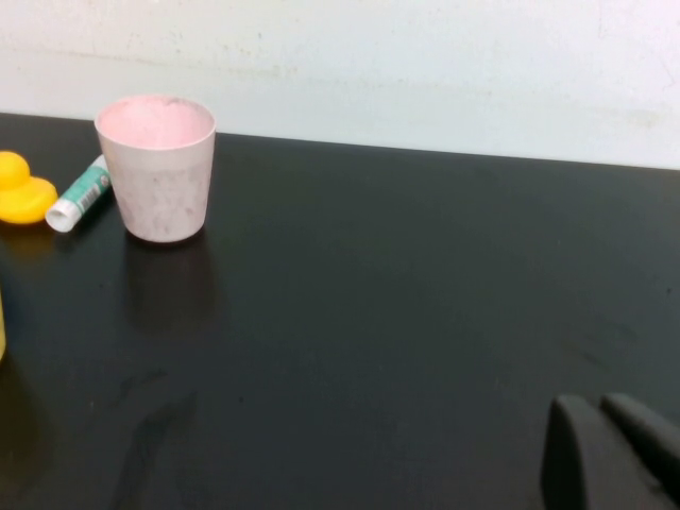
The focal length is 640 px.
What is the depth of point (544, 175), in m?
0.62
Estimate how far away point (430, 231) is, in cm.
52.7
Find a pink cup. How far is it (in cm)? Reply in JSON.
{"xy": [157, 166], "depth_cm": 43.2}
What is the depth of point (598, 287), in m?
0.50
